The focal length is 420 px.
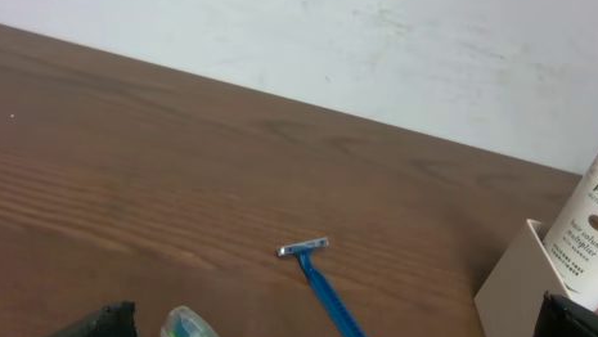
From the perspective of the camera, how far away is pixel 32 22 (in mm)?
584

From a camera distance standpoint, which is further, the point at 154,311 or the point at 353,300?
the point at 353,300

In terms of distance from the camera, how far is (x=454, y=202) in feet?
1.558

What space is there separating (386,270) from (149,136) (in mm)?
275

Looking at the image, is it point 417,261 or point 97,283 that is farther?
point 417,261

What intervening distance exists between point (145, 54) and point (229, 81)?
0.119 meters

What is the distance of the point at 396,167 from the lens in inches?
20.12

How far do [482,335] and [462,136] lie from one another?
367mm

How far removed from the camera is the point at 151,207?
14.08 inches

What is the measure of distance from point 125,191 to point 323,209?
7.04 inches

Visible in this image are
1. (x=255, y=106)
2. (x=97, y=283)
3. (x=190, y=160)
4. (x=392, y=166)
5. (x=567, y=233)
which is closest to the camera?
(x=567, y=233)

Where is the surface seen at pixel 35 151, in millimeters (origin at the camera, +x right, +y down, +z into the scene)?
(-234, -15, 387)

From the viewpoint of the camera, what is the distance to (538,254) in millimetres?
265

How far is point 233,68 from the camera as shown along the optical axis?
59.3 centimetres

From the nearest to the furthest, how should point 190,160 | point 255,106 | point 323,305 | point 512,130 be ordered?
1. point 323,305
2. point 190,160
3. point 255,106
4. point 512,130

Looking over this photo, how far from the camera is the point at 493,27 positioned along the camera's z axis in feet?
1.740

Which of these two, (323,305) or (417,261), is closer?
(323,305)

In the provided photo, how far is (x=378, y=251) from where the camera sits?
374 mm

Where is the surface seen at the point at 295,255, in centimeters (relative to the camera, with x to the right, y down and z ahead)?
(-0.3, 7.2, 34.8)

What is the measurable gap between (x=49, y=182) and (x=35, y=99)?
0.145 m

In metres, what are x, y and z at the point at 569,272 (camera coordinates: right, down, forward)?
(0.172, 0.066, 0.252)

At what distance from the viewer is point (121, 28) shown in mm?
578

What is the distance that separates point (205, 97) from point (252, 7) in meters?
0.132
